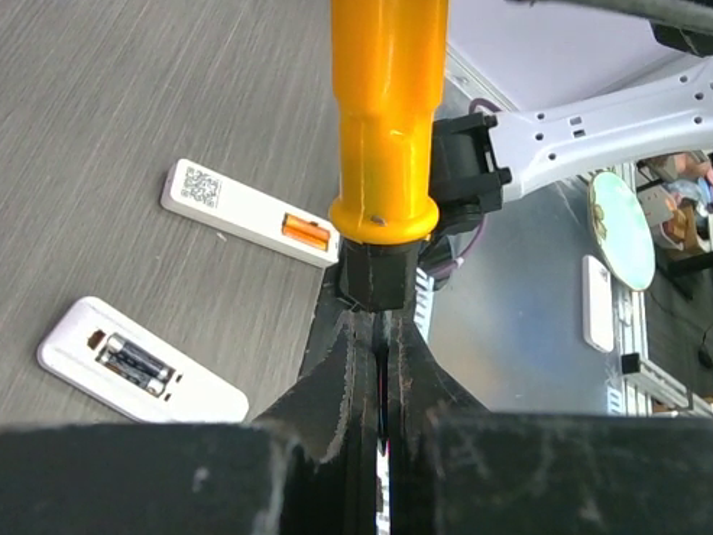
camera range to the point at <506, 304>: 656 mm
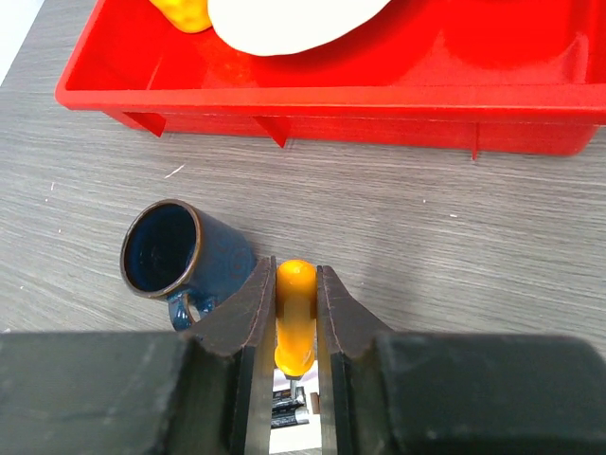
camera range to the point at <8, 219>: 448 mm
